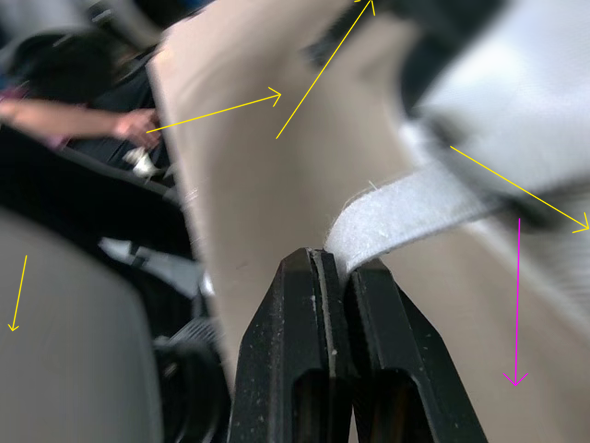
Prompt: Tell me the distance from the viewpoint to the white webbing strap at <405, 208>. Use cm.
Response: Roughly 7.5 centimetres.

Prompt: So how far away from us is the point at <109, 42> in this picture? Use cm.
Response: I'd say 21.0 centimetres.

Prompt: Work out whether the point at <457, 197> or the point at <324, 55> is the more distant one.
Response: The point at <324, 55>.

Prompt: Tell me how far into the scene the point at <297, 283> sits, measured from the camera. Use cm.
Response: The point at <297, 283> sits about 6.8 centimetres away.

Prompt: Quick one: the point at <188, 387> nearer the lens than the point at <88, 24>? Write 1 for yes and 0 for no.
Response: 0

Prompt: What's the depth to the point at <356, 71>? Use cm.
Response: About 18.2 centimetres.

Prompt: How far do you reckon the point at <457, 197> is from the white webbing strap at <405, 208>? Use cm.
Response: I get 1.1 centimetres.

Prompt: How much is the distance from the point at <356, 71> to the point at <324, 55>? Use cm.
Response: roughly 1.8 centimetres

